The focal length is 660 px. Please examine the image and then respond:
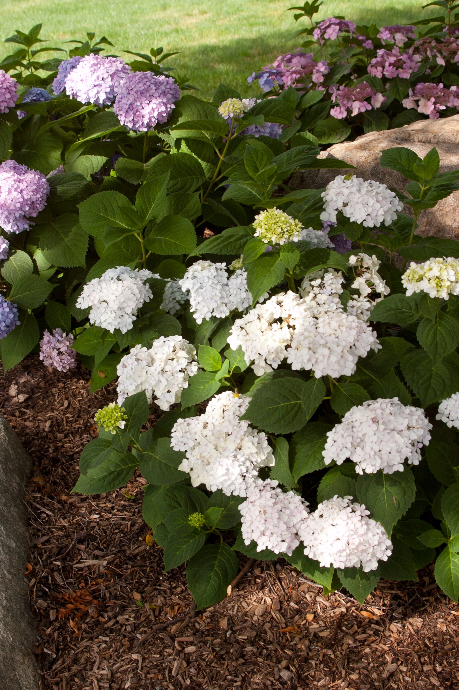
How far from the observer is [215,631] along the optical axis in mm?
2074

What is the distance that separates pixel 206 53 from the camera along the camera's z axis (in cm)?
747

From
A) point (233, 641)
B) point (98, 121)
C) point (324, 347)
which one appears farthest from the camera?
point (98, 121)

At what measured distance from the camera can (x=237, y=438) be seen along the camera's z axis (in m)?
1.92

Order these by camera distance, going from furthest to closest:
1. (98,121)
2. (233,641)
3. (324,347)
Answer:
(98,121), (233,641), (324,347)

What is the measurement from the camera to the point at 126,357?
2117 millimetres

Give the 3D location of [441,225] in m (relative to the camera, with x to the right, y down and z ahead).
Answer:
(1.01, -0.57, 3.12)

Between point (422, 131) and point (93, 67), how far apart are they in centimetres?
185

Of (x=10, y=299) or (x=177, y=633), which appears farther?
(x=10, y=299)

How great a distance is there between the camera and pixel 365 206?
1857 mm

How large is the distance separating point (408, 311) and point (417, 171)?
1.37 ft

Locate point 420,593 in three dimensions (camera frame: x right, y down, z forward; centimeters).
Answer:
(62, 81, 214)

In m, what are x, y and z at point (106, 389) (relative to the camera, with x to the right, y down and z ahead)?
(-0.56, 0.20, 2.98)

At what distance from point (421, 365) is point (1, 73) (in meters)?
1.98

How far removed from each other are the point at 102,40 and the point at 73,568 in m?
2.46

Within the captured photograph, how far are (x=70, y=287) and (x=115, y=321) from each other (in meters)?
0.91

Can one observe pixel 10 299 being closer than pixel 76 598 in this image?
No

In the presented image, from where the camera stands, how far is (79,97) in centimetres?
267

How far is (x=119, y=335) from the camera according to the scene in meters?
2.27

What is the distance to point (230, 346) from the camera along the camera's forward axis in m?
1.96

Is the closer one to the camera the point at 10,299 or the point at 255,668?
the point at 255,668

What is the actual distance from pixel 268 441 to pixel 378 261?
2.14 feet

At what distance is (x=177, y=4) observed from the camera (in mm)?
10362
